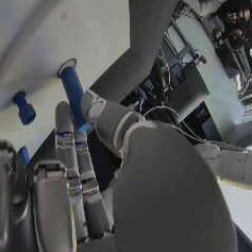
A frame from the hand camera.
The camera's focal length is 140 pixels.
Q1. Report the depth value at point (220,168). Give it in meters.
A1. I'd say 0.408 m.

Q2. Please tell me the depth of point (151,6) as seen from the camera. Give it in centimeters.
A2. Roughly 17.6 cm from the viewpoint.

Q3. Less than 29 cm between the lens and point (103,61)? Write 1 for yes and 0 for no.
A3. 1

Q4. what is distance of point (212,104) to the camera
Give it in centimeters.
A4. I'd say 270.2 cm.

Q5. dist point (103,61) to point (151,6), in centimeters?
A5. 9.1 cm or so.

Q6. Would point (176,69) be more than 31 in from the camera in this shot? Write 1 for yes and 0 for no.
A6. 1

